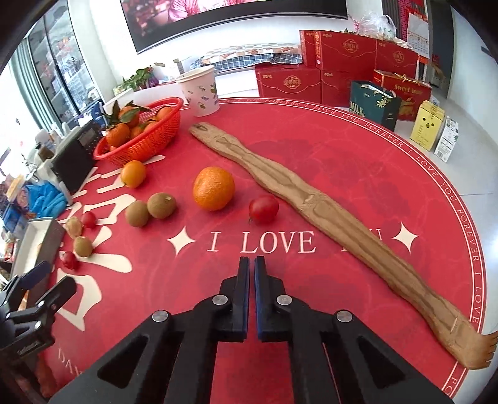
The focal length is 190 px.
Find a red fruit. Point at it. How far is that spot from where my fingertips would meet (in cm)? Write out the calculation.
Where the fingertips would meet: at (252, 265), depth ~ 12.9 cm
Red fruit: at (263, 208), depth ~ 14.2 cm
Ahead = object depth - fingertip depth = 14.2 - 12.9 = 1.3 cm
Right of the fingertips ~ 0.8 cm
Down from the fingertips ~ -4.0 cm
Total distance = sqrt(ahead**2 + right**2 + down**2) = sqrt(1.3**2 + 0.8**2 + (-4.0)**2) = 4.3 cm
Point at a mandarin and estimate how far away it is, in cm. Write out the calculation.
Location: (213, 191)
Opposite edges: (203, 208), (223, 169)
Size in pixels = sqrt((223 - 203)**2 + (208 - 169)**2) = 44 px
True size ~ 3.5 cm
Distance from the camera = focal length * true size / size in pixels = 190 * 3.5 / 44 = 15.1 cm
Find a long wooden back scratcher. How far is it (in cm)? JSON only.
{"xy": [407, 282], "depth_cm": 9.2}
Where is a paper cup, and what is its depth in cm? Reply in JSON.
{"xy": [198, 84], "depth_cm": 25.0}
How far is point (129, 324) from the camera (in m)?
0.114
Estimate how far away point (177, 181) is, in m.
0.203
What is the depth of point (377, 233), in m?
0.127
